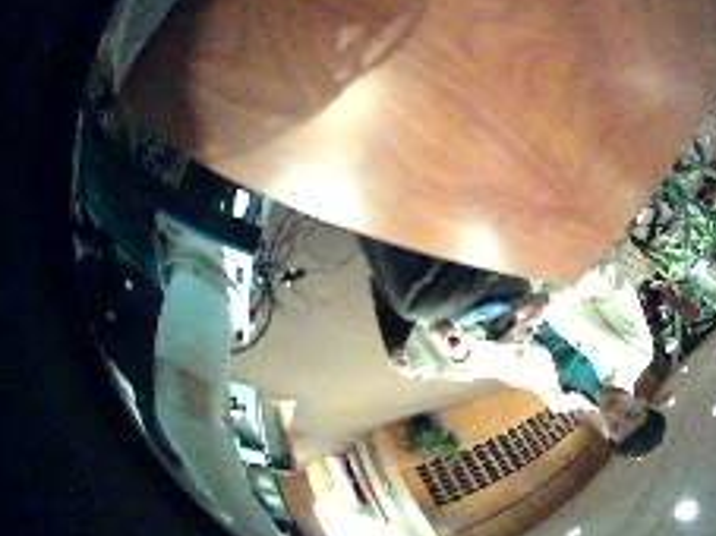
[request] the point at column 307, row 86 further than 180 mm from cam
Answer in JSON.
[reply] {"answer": false}
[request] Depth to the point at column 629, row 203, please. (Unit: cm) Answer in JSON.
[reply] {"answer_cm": 17.5}
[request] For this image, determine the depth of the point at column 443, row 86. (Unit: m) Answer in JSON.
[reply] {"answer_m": 0.110}
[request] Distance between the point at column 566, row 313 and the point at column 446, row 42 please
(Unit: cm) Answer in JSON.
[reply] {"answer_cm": 78.1}
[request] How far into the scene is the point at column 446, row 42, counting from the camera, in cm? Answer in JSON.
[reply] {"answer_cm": 9.0}
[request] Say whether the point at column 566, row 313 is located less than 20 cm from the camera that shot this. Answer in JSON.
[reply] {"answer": false}
